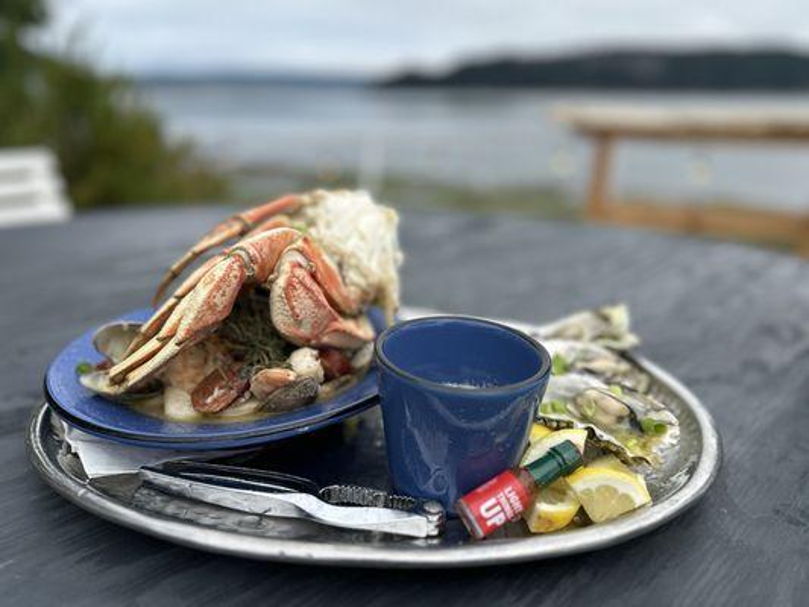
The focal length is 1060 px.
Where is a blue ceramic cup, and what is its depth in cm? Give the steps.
Position in the image: (456, 402)
Opposite edges: (421, 496), (487, 320)
Size in the image = sqrt((487 - 421)^2 + (496 - 320)^2) = 188 px
True size: about 8.1 cm
Distance from the camera = focal length * true size / size in the image = 1060 * 8.1 / 188 = 45.7 cm
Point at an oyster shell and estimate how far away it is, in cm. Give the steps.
Position in the image: (610, 416)
Opposite edges: (547, 392), (676, 442)
Size in the image = sqrt((676 - 547)^2 + (442 - 392)^2) = 138 px
True size: about 6.7 cm
Distance from the camera = focal length * true size / size in the image = 1060 * 6.7 / 138 = 51.5 cm
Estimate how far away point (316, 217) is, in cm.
60.0
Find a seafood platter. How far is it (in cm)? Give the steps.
Position in the image: (362, 410)
Opposite edges: (46, 374), (720, 452)
Size in the image = sqrt((720 - 46)^2 + (452 - 374)^2) = 678 px
True size: about 31.0 cm
Distance from the camera = focal length * true size / size in the image = 1060 * 31.0 / 678 = 48.5 cm
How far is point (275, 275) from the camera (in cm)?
51.0
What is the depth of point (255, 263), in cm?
50.2
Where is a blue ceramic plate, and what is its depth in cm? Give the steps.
Position in the image: (179, 431)
Opposite edges: (49, 401), (374, 404)
Size in the image = sqrt((374 - 49)^2 + (404 - 401)^2) = 325 px
True size: about 14.4 cm
Distance from the camera = focal length * true size / size in the image = 1060 * 14.4 / 325 = 47.0 cm
